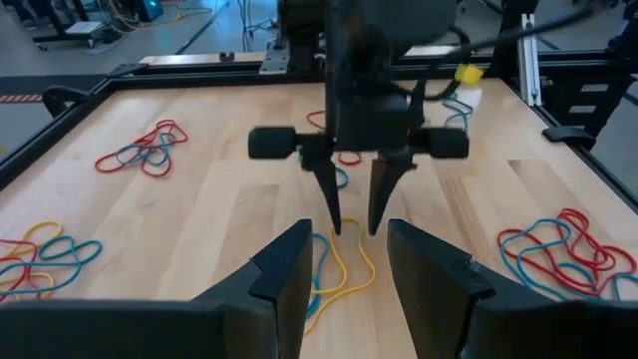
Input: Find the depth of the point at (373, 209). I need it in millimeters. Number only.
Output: 294
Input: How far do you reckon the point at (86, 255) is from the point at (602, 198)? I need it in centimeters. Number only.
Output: 53.5
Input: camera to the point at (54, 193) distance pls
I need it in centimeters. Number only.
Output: 38.6
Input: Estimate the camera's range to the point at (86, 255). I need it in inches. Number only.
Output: 12.3
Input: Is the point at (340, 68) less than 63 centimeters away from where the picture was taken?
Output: yes
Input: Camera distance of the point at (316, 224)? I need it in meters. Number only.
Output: 0.333
